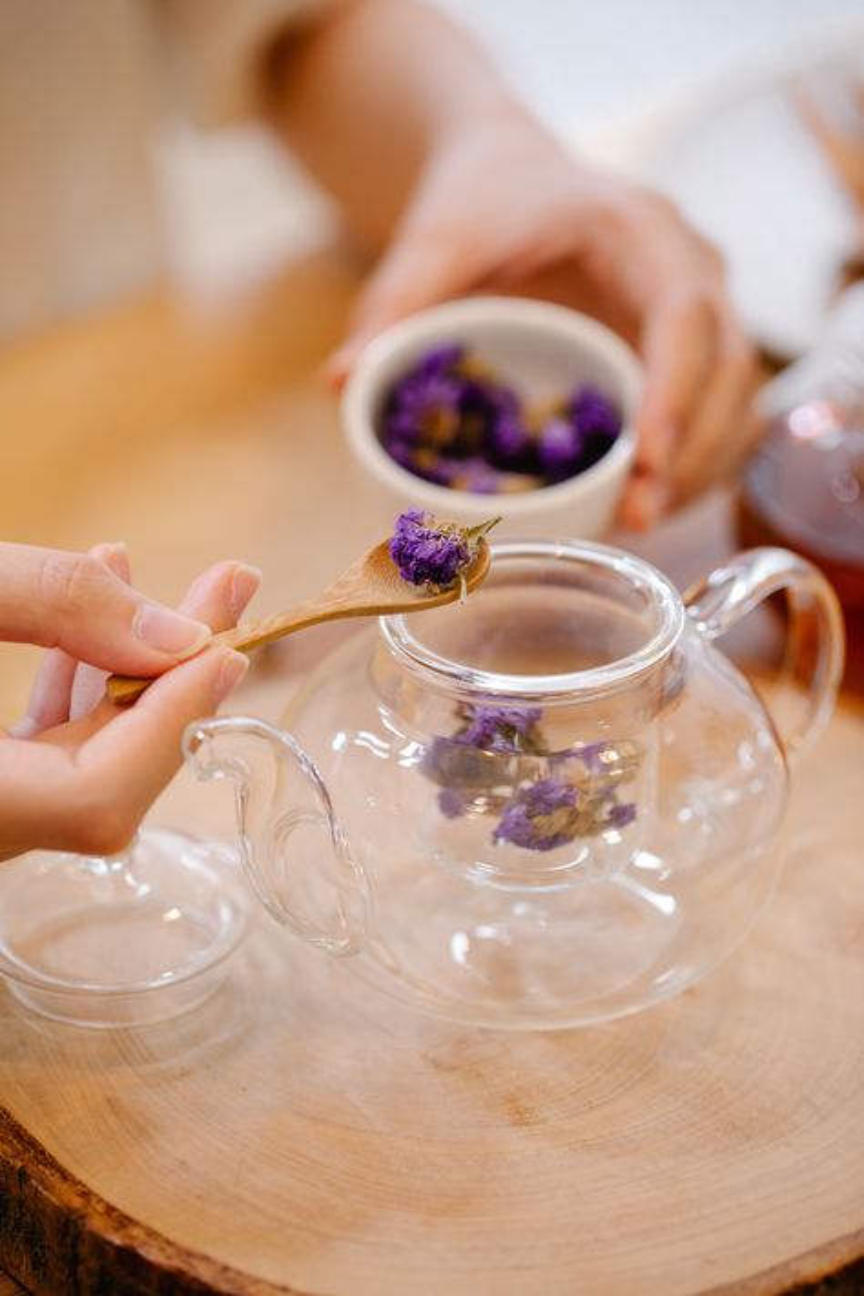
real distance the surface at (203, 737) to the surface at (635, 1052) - 13 centimeters
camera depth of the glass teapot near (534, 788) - 53 centimeters
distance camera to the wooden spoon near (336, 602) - 51 centimeters
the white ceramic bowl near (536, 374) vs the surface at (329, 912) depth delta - 17 centimeters
